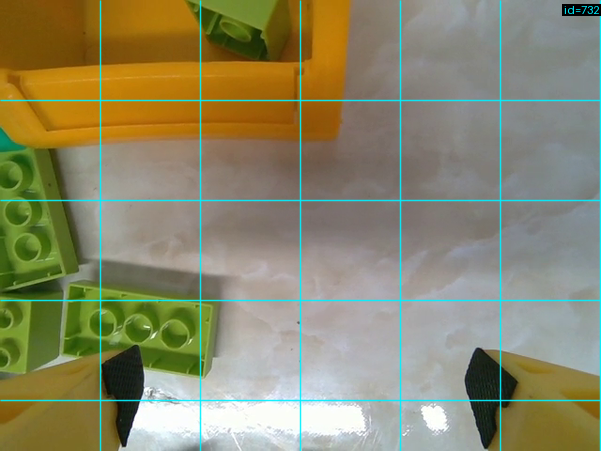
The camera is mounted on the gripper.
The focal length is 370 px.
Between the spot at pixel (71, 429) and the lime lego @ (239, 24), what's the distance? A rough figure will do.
around 13 cm
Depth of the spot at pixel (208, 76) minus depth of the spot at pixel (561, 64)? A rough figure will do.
around -3 cm
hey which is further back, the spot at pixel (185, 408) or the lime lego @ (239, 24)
the spot at pixel (185, 408)
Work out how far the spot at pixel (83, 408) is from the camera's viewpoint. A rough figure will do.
around 7 cm
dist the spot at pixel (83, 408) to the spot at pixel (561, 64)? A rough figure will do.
around 20 cm
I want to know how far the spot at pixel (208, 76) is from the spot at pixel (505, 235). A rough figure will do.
around 13 cm
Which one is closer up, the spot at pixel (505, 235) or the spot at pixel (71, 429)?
the spot at pixel (71, 429)
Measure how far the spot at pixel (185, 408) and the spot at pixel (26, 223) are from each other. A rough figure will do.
around 11 cm
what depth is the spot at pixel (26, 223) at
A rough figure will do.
around 16 cm
